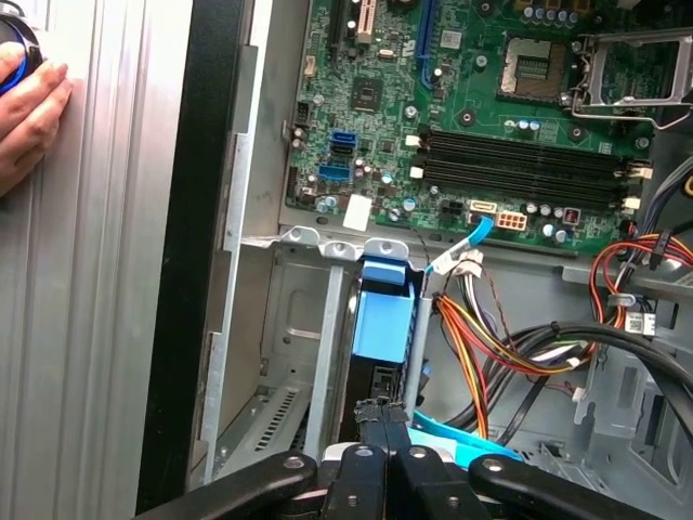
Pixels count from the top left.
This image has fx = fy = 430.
Compute the depth of the spot at (487, 18) in camera coordinates. Give it in centimetres. -> Around 29.5 cm
What is the true 3D distance from the spot at (487, 18) to the spot at (481, 421) (centimetres)? -> Around 26.9 cm
Estimate how far from the lens the spot at (39, 441) is. Give it in centimetres. -> Around 36.6 cm
Say the depth of the spot at (99, 93). Give it in centimetres. -> Around 34.0 cm
From the camera's point of view, how much farther is the spot at (501, 22) than the spot at (285, 478) (centimetres)? -> Around 19.5 cm
Is the spot at (556, 498) farther from the camera than the spot at (481, 421)? (yes/no) -> No
Tell me the distance between the spot at (501, 22) and the spot at (99, 93). Give it in centimetres. -> Around 31.1 cm
What is the true 3D distance from the spot at (39, 441) to the spot at (285, 478) (centimetres)? -> Around 38.1 cm
